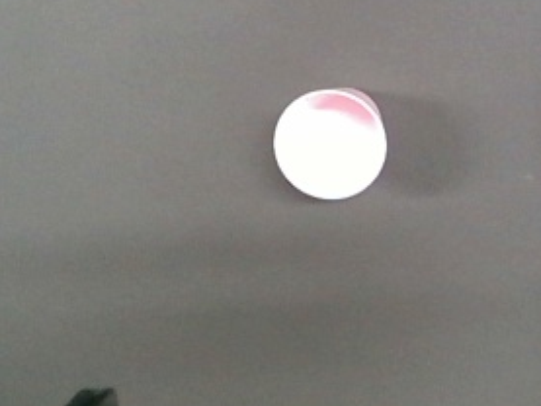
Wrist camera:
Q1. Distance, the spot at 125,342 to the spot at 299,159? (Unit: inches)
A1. 9.7 inches

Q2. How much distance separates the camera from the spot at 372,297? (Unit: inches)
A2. 24.5 inches

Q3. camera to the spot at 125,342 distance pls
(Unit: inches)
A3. 26.7 inches

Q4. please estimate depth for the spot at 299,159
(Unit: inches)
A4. 21.5 inches

